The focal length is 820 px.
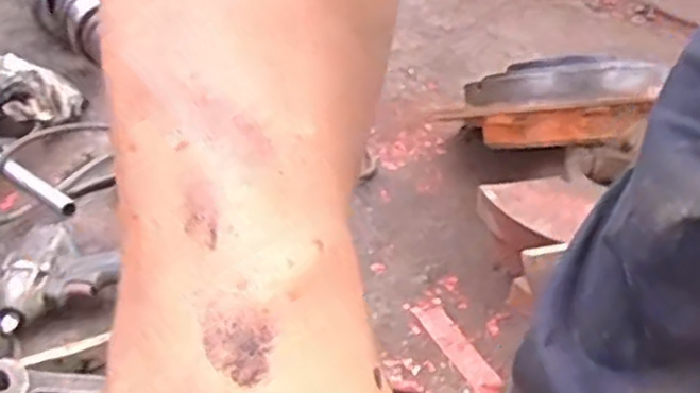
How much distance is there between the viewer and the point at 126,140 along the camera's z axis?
0.193 m

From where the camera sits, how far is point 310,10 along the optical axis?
0.199 metres

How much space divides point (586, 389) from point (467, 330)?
0.996 ft

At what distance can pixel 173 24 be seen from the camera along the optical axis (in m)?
0.194

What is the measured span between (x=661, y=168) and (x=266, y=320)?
440mm

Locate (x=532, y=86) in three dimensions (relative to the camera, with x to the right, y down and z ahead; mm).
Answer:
(219, -131, 989)

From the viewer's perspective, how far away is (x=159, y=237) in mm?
178

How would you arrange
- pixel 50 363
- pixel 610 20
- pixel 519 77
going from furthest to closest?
pixel 610 20 → pixel 519 77 → pixel 50 363

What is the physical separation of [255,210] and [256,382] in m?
0.036

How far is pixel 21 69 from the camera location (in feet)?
3.814

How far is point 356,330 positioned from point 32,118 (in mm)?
1032

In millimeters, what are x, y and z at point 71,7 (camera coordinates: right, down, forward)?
(-407, -275, 1199)

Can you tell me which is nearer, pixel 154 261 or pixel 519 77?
pixel 154 261

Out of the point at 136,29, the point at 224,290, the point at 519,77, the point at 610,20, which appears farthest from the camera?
the point at 610,20

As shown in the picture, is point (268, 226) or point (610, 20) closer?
point (268, 226)

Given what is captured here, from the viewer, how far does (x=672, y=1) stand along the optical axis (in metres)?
1.518

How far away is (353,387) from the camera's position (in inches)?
6.27

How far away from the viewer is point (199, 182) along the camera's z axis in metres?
0.176

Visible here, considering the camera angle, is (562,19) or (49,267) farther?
(562,19)

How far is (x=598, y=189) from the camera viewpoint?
98.4 cm

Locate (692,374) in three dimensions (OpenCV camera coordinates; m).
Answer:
(0.235, 0.123, 0.564)

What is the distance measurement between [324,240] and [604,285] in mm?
477

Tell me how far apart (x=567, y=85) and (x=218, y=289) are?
875 millimetres
